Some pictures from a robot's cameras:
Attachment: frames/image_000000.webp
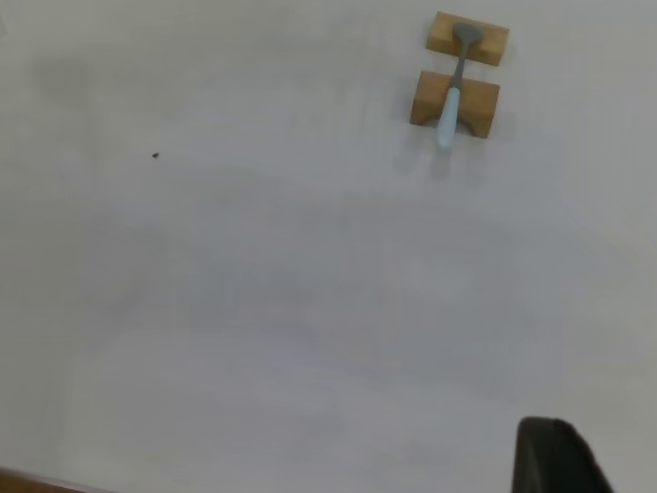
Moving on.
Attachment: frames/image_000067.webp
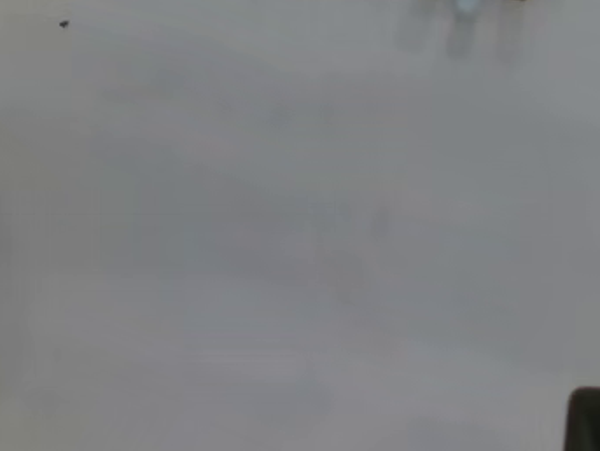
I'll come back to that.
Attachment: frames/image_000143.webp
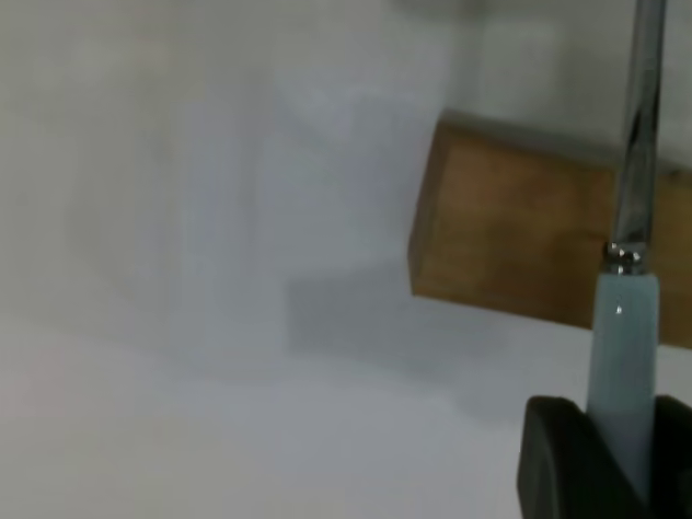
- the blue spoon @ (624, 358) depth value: 0.11 m.
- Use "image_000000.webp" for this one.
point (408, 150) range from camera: 0.57 m.
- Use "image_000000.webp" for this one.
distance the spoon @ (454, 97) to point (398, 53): 0.08 m.
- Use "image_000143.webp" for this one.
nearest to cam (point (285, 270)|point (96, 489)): Point (285, 270).
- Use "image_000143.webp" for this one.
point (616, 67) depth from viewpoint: 0.14 m.
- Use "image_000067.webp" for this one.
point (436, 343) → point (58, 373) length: 0.17 m.
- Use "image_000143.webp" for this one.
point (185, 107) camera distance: 0.15 m.
